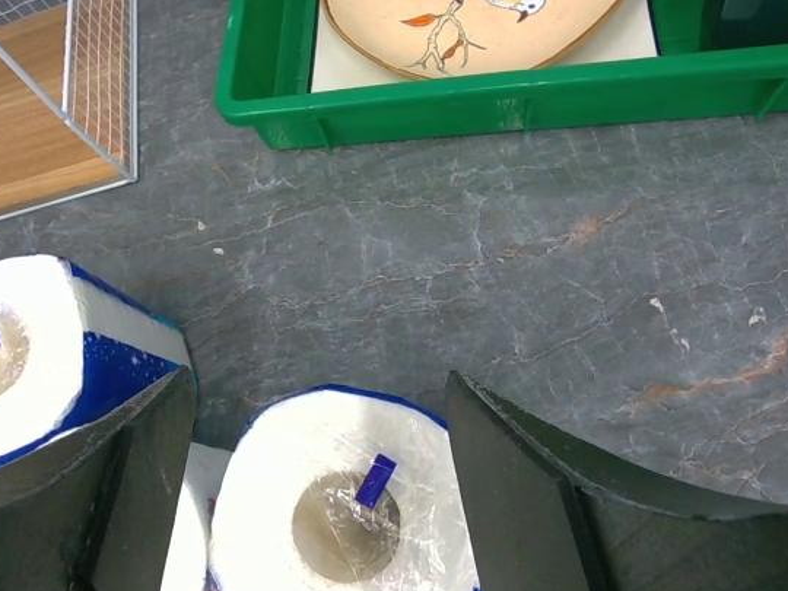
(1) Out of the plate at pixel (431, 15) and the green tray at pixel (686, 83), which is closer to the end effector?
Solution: green tray
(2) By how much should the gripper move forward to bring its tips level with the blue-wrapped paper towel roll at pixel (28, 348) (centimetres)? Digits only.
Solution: 7.5
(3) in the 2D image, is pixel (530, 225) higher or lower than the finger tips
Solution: higher
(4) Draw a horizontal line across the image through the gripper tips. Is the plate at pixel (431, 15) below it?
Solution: no
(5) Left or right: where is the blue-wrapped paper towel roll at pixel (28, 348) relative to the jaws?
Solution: left
